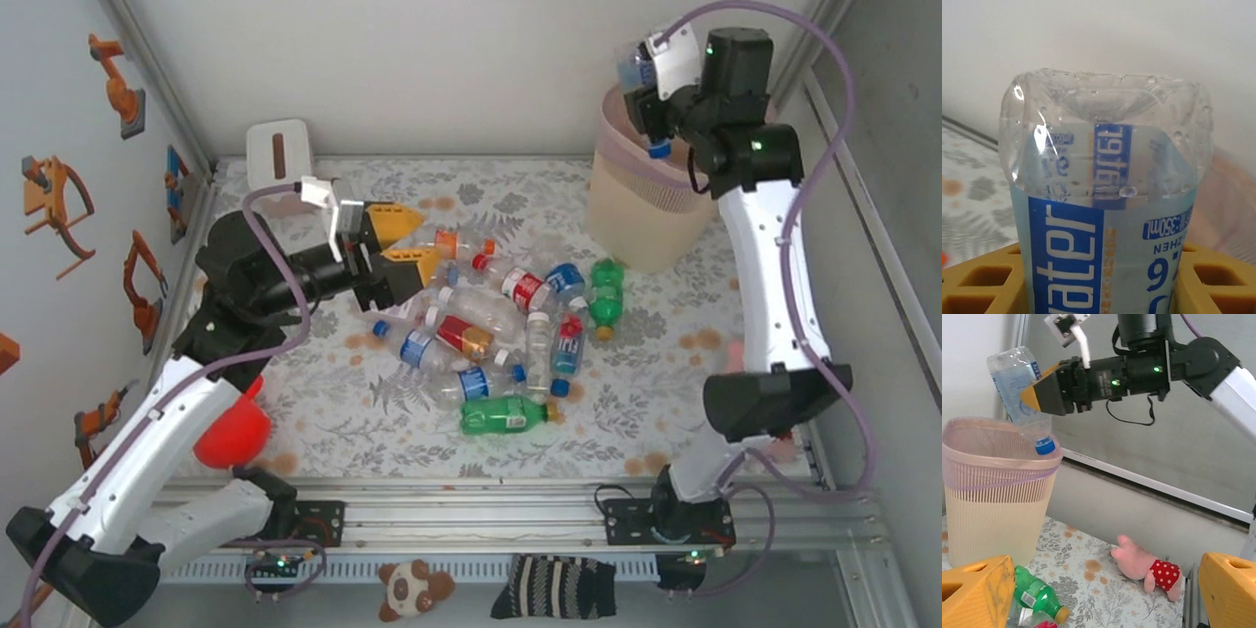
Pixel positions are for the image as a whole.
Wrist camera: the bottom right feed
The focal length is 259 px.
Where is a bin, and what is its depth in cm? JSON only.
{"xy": [994, 511], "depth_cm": 52.1}
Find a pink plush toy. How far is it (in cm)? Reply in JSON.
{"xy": [1151, 565], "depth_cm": 67.3}
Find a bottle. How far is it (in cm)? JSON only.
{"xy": [1017, 382], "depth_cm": 35.7}
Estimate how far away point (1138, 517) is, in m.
0.908
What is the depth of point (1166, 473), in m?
0.808
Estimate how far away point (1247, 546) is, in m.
0.418
